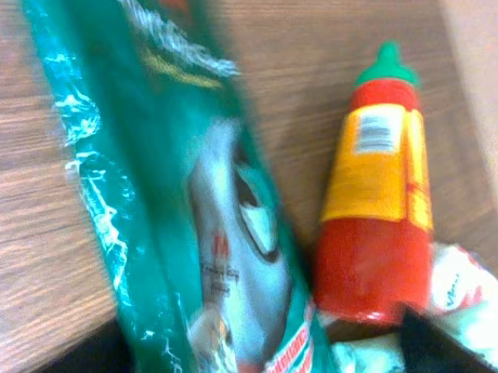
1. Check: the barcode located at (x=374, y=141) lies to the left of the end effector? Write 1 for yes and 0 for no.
0
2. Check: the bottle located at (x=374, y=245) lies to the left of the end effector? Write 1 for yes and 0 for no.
0
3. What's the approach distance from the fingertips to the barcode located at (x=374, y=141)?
The remaining forward travel before the fingers are even with the barcode located at (x=374, y=141) is 114 mm.
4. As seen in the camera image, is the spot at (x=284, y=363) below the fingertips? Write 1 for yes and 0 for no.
1.
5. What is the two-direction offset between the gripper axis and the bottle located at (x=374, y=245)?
The in-plane displacement from the gripper axis to the bottle located at (x=374, y=245) amounts to 49 mm right and 24 mm down.
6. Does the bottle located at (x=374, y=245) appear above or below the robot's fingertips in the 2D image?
The bottle located at (x=374, y=245) appears above the robot's fingertips in the 2D image.
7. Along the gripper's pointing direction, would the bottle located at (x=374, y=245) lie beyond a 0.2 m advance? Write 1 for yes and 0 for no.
0
